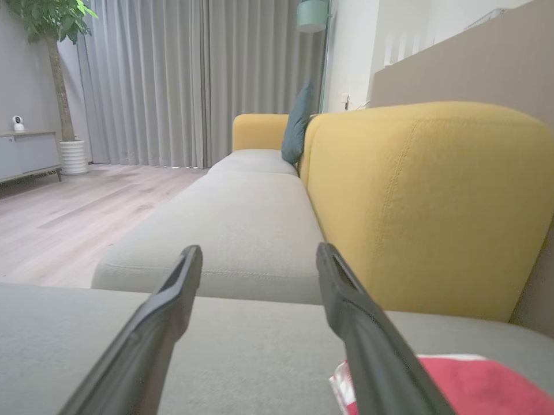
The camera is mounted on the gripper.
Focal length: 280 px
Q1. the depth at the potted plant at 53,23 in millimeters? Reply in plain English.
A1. Roughly 2616 millimeters.

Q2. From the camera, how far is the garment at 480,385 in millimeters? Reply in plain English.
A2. The depth is 228 millimeters.

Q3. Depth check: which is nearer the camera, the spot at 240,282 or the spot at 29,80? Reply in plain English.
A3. The spot at 240,282 is in front.

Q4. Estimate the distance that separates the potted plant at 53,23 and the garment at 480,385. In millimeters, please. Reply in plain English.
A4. Straight line: 3837 millimeters.

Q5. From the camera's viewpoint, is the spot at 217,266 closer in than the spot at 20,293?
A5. No.

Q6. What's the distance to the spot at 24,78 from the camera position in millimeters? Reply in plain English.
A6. The spot at 24,78 sits about 2588 millimeters away.

